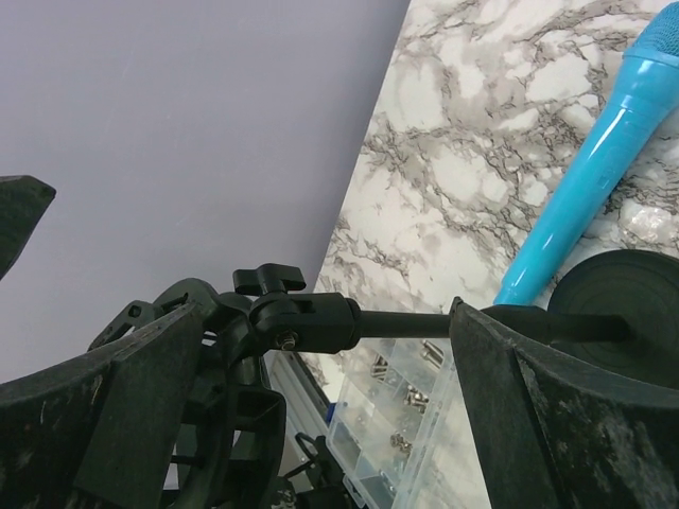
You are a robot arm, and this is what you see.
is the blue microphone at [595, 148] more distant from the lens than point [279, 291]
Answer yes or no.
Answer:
yes
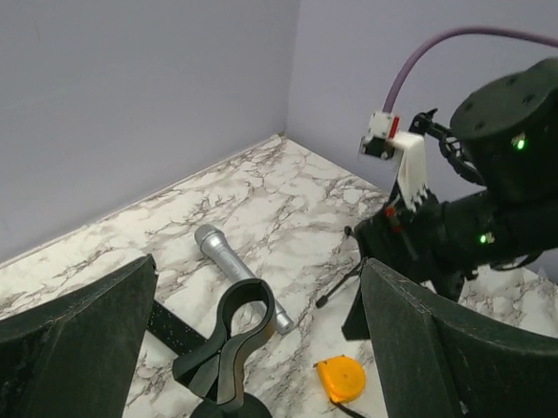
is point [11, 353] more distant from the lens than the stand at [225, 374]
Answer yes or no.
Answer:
no
